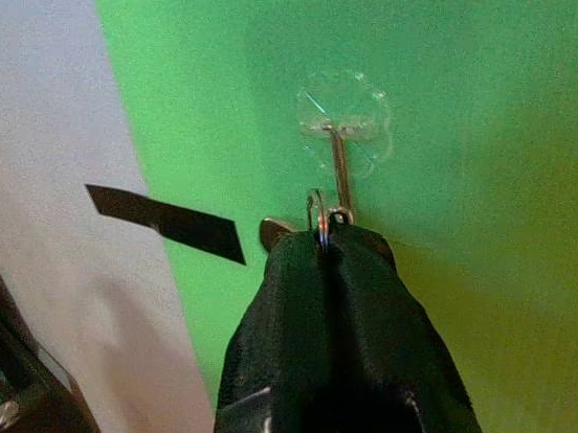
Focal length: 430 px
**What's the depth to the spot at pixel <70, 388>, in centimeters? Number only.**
51.6

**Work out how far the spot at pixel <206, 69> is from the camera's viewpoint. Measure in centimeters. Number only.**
11.6

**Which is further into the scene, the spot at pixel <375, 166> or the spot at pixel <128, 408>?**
spot at pixel <128, 408>

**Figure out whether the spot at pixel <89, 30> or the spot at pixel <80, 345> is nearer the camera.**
spot at pixel <89, 30>

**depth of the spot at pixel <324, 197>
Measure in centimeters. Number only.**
11.0

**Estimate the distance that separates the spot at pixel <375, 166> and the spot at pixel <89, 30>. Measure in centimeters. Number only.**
12.2

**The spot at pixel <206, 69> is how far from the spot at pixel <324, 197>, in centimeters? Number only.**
4.8

